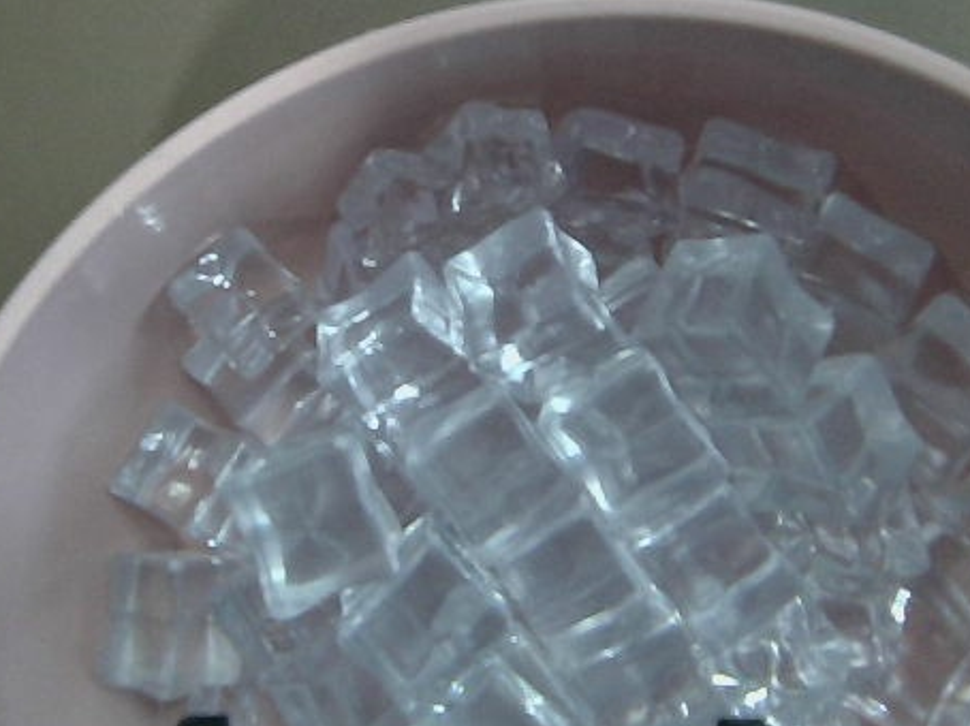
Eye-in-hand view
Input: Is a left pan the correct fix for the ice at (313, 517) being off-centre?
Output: yes
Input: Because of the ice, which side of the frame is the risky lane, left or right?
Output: left
